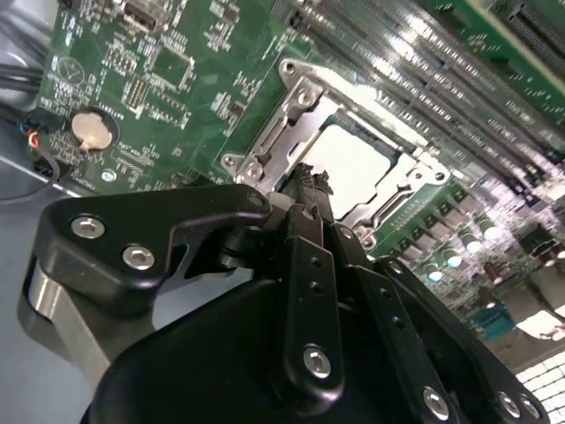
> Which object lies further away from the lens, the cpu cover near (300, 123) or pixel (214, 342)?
The cpu cover near (300, 123).
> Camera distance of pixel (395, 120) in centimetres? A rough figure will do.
16 centimetres.
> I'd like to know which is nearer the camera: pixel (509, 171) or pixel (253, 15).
Pixel (253, 15).
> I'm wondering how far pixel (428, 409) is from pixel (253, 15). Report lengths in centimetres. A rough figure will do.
15 centimetres.
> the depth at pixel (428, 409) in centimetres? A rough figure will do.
6 centimetres.
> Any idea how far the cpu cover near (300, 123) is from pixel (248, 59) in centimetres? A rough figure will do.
4 centimetres.
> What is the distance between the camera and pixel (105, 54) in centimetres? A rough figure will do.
16 centimetres.
